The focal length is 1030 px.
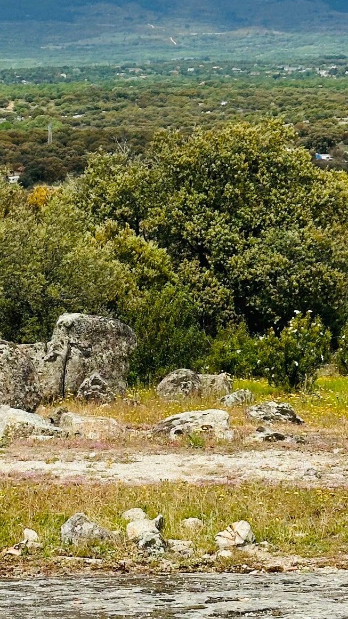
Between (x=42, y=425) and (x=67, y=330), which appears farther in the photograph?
(x=67, y=330)

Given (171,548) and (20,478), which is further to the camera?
(20,478)

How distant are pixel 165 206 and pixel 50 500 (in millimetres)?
28645

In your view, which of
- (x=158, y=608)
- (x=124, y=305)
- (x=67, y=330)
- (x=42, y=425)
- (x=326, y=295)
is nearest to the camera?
(x=158, y=608)

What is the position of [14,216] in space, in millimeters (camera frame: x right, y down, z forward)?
(-5546, -3228, 35512)

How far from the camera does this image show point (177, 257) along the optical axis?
136ft

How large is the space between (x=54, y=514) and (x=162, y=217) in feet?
93.7

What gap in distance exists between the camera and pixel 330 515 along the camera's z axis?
13.4 metres

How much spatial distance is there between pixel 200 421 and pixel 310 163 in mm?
27014

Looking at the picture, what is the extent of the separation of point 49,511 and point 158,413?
11.8 meters

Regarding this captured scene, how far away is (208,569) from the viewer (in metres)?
11.0

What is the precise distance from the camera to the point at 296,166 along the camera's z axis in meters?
44.5

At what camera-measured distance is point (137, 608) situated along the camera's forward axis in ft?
27.5

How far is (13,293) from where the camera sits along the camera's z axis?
33.5 meters

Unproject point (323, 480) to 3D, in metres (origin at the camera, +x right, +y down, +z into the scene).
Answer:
(2.31, 2.66, 16.34)

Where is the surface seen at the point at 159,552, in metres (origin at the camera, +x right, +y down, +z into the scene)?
(-0.17, 2.71, 11.54)

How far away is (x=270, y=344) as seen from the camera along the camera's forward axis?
1228 inches

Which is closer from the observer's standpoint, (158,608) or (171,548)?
(158,608)

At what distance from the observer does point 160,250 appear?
126ft

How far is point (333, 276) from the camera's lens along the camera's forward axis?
40997mm

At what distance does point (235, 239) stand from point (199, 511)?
28.0 m

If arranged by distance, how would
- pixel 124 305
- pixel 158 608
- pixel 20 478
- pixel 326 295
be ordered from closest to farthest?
pixel 158 608, pixel 20 478, pixel 124 305, pixel 326 295

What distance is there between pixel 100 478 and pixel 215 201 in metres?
27.0
